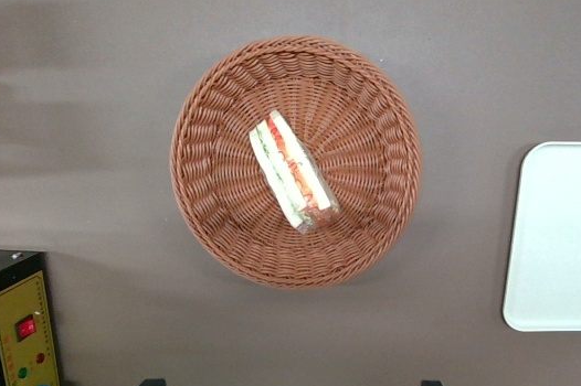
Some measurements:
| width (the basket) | 29.2 cm |
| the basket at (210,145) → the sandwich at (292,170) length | 13.7 cm |
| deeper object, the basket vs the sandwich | the basket |
